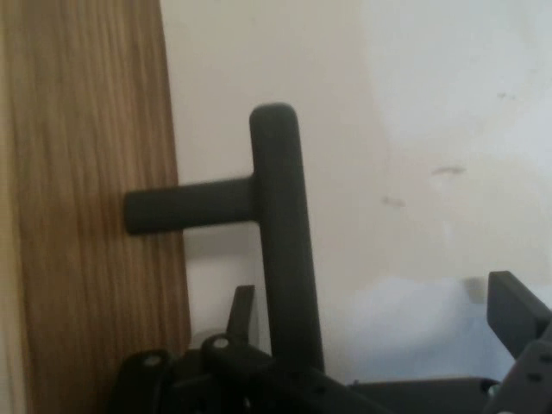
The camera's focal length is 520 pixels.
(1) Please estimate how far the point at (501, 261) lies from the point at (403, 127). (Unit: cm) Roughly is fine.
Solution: 7 centimeters
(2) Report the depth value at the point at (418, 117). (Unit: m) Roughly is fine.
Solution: 0.22 meters
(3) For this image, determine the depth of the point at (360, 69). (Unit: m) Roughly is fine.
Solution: 0.22 meters
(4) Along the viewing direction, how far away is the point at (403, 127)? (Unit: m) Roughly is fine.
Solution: 0.22 meters
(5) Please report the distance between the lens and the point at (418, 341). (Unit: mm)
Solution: 213 millimeters
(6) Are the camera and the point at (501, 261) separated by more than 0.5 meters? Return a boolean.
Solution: false
